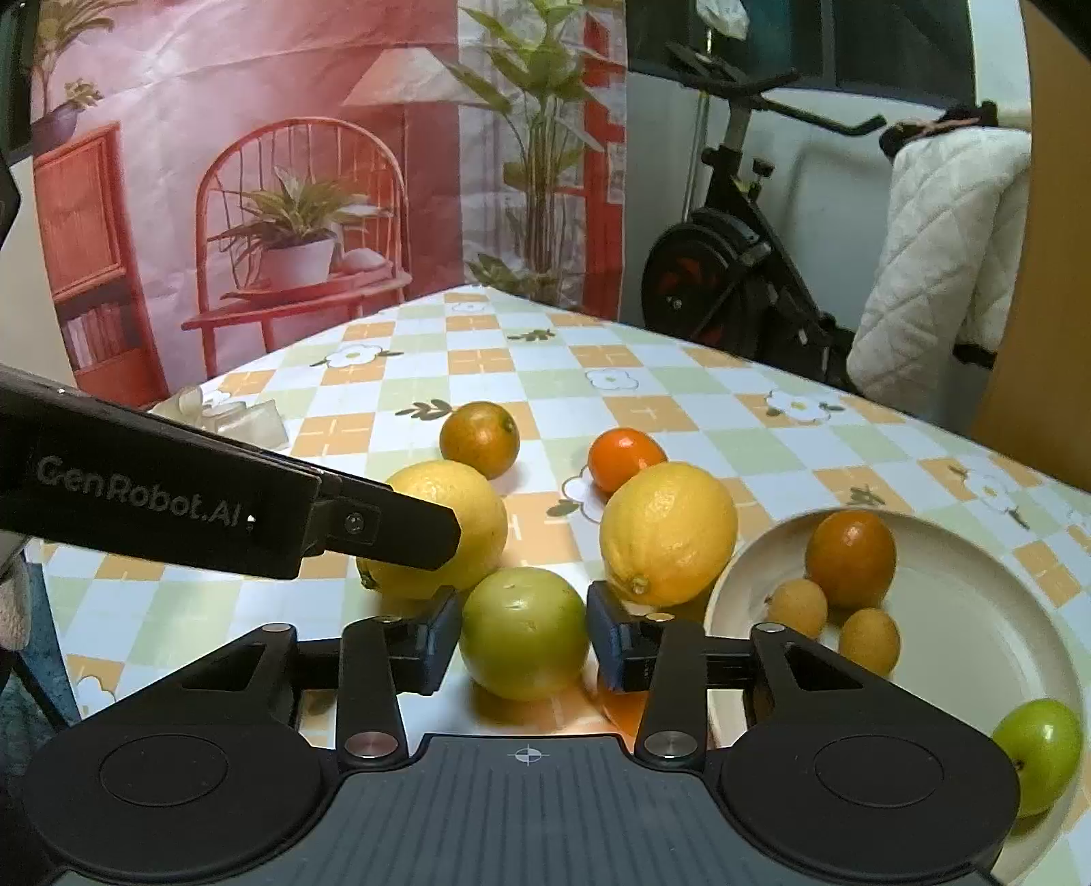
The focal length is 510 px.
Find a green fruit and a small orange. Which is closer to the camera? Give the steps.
Green fruit: at (524, 635), depth ≈ 13.5 cm
Small orange: at (619, 453), depth ≈ 25.9 cm
Compare the depths: 13.5 < 25.9
Answer: green fruit
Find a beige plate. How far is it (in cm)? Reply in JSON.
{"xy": [952, 629], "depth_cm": 17.1}
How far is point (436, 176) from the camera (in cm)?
86.3
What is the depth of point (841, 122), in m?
0.87
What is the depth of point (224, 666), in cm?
7.0
